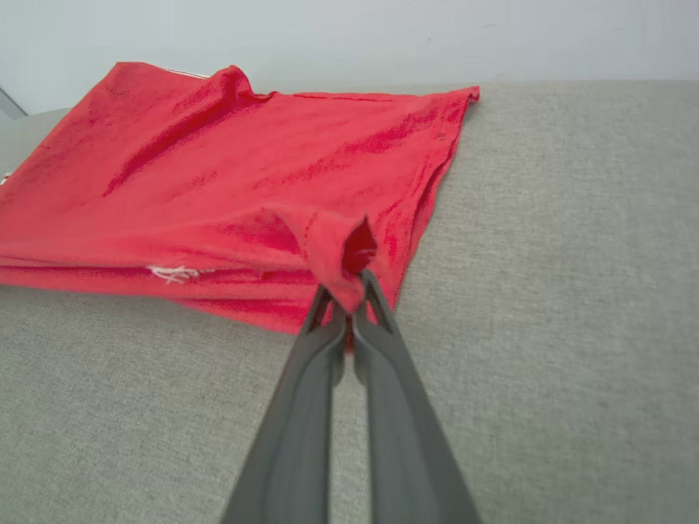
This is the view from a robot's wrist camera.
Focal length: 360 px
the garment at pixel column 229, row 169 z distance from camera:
0.28 meters
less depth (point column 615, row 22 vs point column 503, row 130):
point column 503, row 130
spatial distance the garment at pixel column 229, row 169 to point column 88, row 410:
0.19 meters
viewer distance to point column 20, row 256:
0.22 meters
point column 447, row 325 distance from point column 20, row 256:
0.27 meters
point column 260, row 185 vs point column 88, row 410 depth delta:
0.07 meters
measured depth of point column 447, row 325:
0.18 meters
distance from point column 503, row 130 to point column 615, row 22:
0.28 meters
